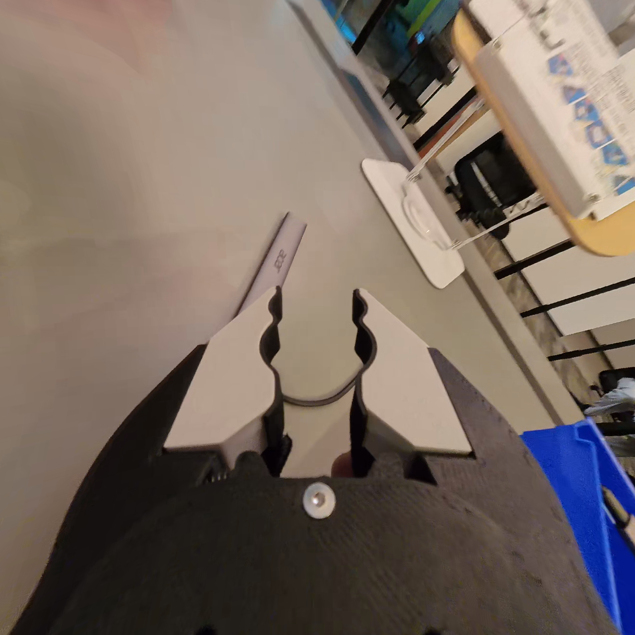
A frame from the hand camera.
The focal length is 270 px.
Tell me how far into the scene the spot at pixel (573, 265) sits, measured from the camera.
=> 350.9 cm
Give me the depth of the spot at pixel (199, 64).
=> 25.6 cm
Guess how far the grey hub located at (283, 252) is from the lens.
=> 21.8 cm
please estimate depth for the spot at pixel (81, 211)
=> 14.6 cm
